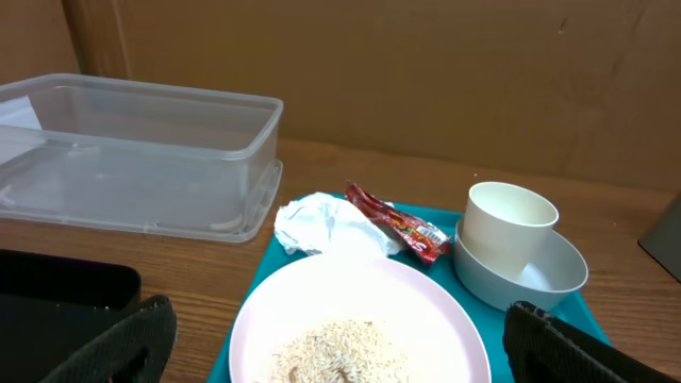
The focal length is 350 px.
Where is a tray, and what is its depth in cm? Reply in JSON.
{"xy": [572, 312], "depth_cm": 31.4}
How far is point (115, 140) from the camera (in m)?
0.317
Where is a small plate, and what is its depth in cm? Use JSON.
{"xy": [327, 287], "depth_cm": 29.3}
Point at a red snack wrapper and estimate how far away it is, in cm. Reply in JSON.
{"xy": [424, 237], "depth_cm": 34.7}
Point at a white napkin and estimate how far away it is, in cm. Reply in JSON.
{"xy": [322, 225], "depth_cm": 37.0}
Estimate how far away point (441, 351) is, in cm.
26.0
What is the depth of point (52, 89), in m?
0.436
